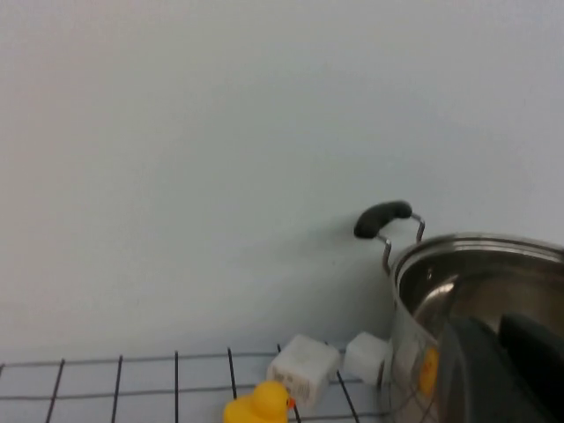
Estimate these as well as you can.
Question: Do you have the pot in sight?
Answer: yes

